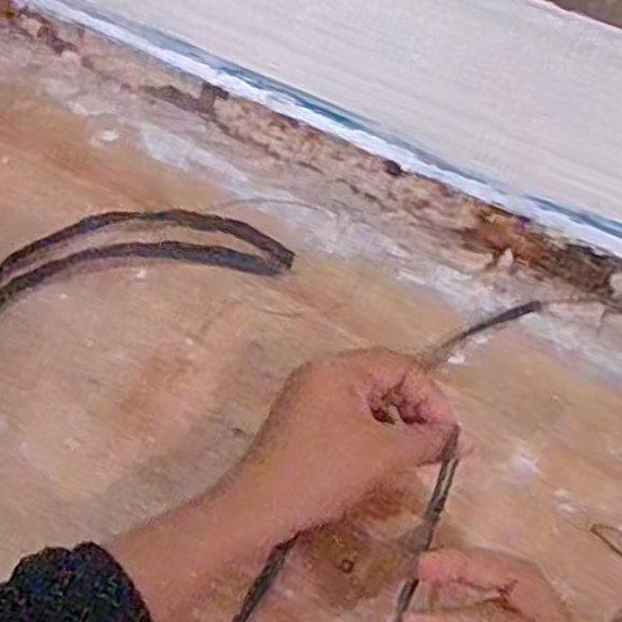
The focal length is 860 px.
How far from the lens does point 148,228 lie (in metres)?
0.56

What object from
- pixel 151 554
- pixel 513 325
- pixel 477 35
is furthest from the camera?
pixel 477 35

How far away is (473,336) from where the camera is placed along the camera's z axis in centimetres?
53.7

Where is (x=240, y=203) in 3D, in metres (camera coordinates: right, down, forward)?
(-0.048, -0.073, 0.584)

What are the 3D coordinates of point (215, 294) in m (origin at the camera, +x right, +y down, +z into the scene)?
(-0.060, -0.011, 0.535)

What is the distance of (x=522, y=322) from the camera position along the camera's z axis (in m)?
0.54

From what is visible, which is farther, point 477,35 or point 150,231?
point 477,35

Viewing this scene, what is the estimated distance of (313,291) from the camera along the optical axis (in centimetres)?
54.4

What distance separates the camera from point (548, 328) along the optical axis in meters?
0.54

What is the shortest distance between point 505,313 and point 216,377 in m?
0.18

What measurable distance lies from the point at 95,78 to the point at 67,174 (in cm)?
10.0

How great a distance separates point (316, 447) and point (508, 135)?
0.40m

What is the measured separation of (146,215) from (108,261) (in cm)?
4.9

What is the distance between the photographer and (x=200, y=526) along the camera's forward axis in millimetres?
409

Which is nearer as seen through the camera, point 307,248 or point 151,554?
point 151,554

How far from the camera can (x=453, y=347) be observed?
531 millimetres

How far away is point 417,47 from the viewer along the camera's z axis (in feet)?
2.41

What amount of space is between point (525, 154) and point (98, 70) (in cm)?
34.2

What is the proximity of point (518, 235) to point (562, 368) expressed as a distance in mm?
83

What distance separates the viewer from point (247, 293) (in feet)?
1.77

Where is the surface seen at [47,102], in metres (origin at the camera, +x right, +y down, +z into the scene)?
(-0.200, -0.158, 0.629)

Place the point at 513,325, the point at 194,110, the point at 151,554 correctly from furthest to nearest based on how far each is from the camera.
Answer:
the point at 194,110 > the point at 513,325 > the point at 151,554
